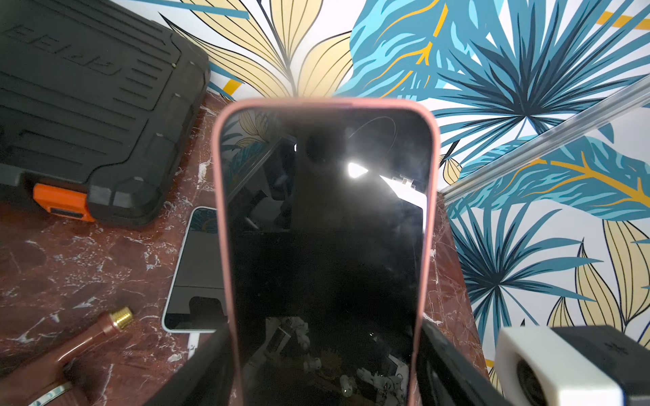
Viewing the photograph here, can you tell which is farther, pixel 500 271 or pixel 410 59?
pixel 500 271

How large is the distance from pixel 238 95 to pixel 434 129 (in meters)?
0.466

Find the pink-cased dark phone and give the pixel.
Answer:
[323, 229]

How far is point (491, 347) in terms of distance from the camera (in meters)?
0.567

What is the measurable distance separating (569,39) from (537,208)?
33.4 centimetres

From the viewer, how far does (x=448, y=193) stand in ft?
2.422

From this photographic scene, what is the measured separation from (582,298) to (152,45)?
85.4cm

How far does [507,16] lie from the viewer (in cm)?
35.5

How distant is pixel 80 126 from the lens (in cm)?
23.4

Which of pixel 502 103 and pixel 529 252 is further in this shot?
pixel 529 252

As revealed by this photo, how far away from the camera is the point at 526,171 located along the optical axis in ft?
1.929

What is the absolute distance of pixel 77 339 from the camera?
21.4 cm

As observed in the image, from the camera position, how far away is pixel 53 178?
20.9 cm

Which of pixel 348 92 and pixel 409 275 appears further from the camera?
pixel 348 92

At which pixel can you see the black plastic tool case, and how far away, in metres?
[88, 87], 0.252 metres

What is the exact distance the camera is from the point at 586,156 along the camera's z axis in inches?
19.50

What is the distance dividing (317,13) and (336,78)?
10.4 centimetres

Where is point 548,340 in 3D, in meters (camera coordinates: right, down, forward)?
(0.094, 0.055, 0.096)

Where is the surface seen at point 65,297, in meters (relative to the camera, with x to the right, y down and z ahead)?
(-0.268, 0.093, 0.236)
